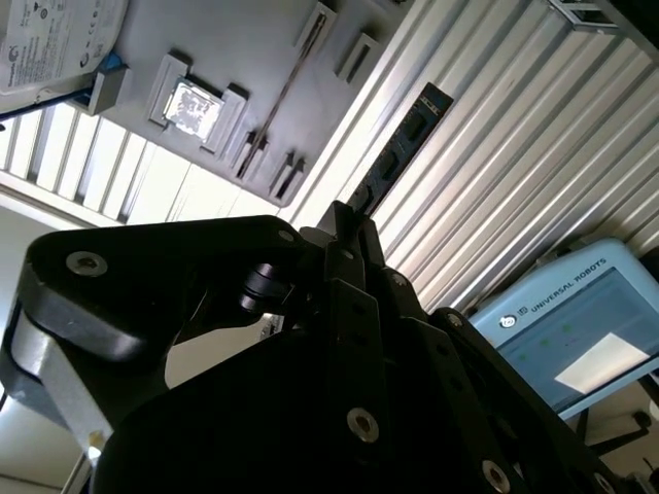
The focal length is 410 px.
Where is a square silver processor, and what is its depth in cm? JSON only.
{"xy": [193, 108], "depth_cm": 30.8}
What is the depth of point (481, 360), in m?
0.104
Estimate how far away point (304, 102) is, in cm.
32.0
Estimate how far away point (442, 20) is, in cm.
29.8
